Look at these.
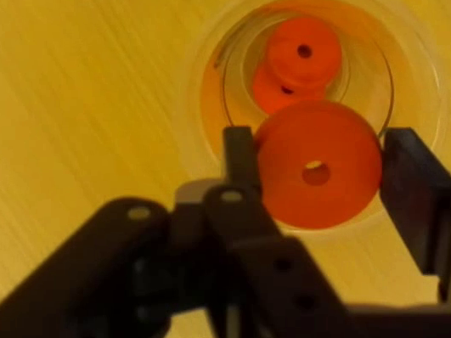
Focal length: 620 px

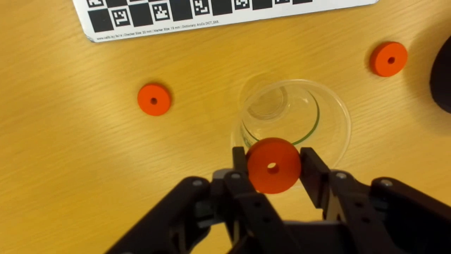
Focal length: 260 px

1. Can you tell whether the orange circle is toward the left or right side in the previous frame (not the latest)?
right
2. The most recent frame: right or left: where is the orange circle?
right
